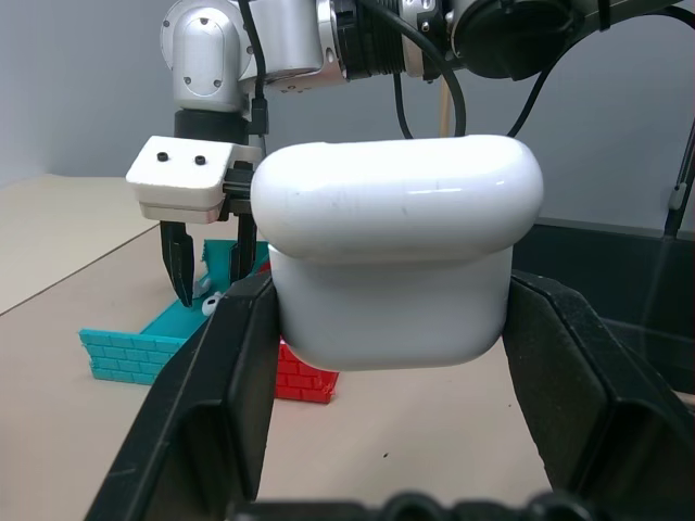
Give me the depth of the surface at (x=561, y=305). Around 0.074 m.
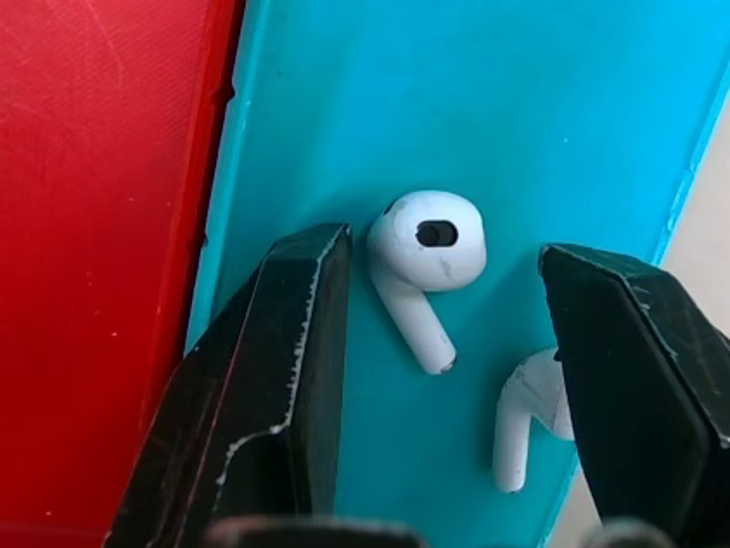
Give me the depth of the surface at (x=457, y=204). Around 0.095 m.
